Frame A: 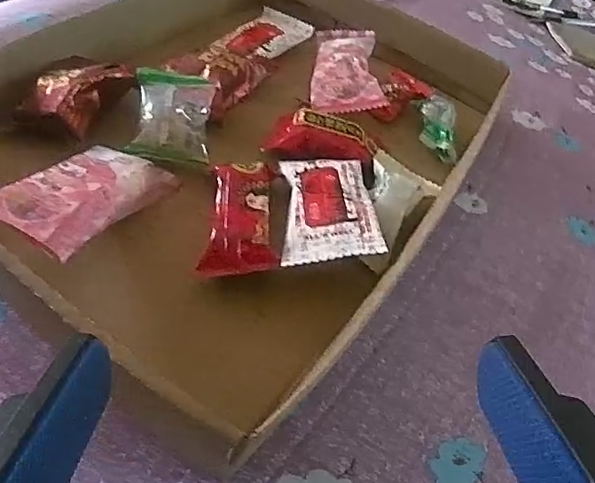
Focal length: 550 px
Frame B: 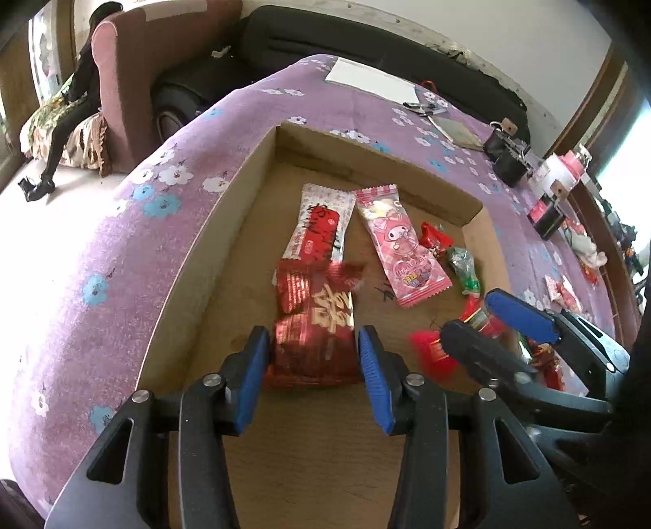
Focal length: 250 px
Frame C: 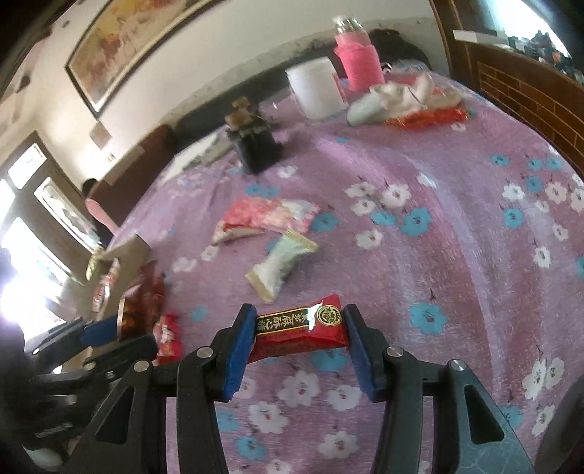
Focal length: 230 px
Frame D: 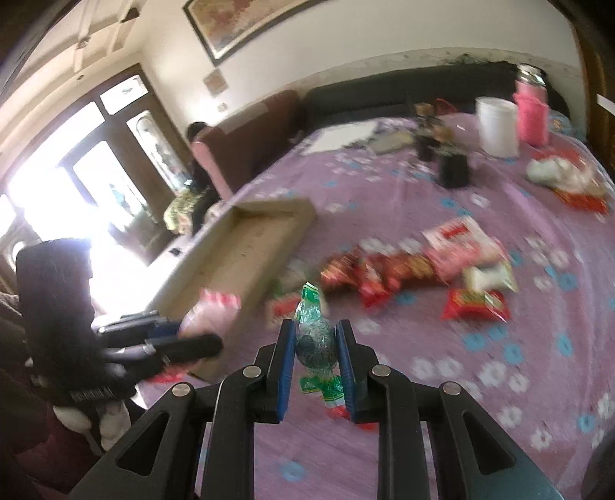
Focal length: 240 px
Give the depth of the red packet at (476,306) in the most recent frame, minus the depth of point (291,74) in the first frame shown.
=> -147 mm
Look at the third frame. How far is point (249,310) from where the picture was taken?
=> about 107 mm
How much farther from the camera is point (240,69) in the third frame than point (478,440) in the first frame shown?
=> 995 mm
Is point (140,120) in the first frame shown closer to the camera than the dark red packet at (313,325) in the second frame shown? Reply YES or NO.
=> NO
